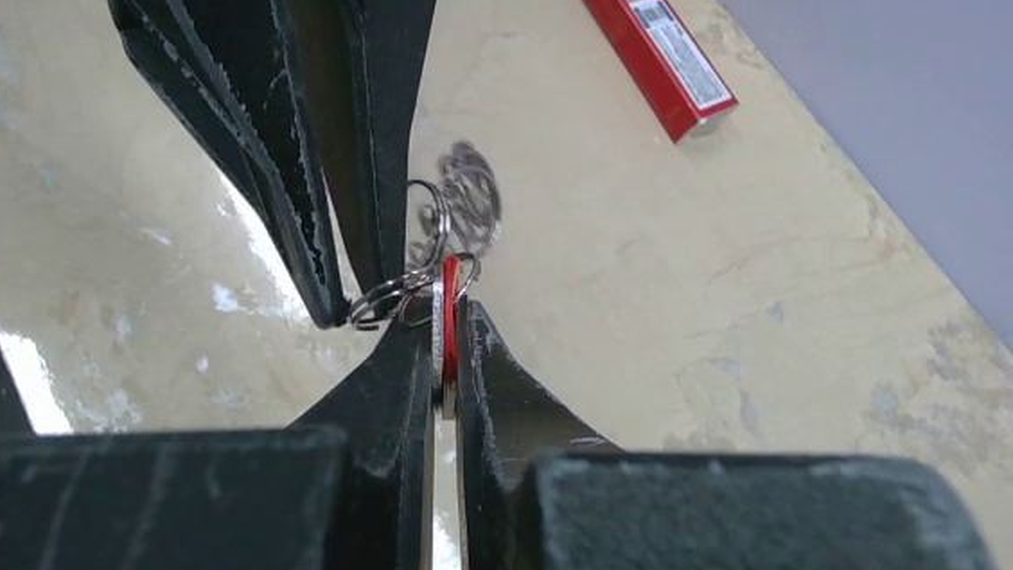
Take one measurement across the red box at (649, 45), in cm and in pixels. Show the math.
Actual size ≈ 6.3 cm
Opposite edges: (623, 63), (683, 23)
Size in pixels = √((683 − 623)² + (63 − 23)²) = 72 px
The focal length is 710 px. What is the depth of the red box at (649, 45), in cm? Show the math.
Depth = focal length × actual size ÷ size in pixels = 710 × 6.3 ÷ 72 = 62.1 cm
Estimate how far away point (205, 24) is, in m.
0.105
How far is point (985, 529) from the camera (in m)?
0.542
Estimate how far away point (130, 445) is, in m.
0.034
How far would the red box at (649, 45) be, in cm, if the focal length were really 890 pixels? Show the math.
Depth = focal length × actual size ÷ size in pixels = 890 × 6.3 ÷ 72 = 77.9 cm
